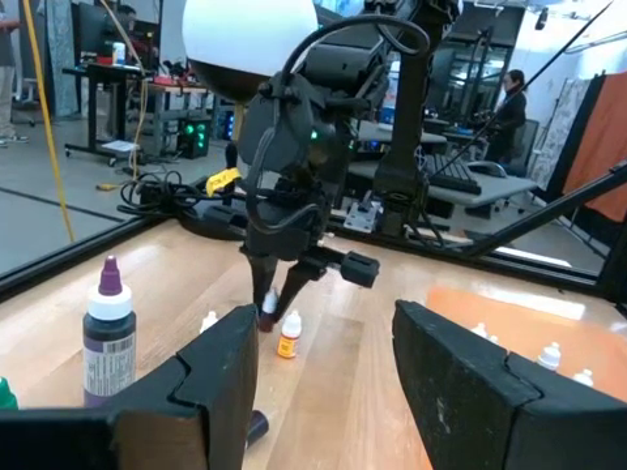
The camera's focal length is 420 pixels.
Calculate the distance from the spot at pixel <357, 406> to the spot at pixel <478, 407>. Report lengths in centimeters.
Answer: roughly 31.1 centimeters
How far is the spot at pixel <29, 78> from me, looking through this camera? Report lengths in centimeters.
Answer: I'd say 464.8 centimeters.
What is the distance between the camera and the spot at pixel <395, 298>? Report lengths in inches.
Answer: Depth: 22.6 inches.
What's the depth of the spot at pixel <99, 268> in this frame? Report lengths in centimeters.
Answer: 49.9 centimeters.
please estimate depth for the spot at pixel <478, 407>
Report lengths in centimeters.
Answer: Roughly 6.9 centimeters from the viewpoint.
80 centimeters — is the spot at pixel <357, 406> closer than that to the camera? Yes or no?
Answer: yes
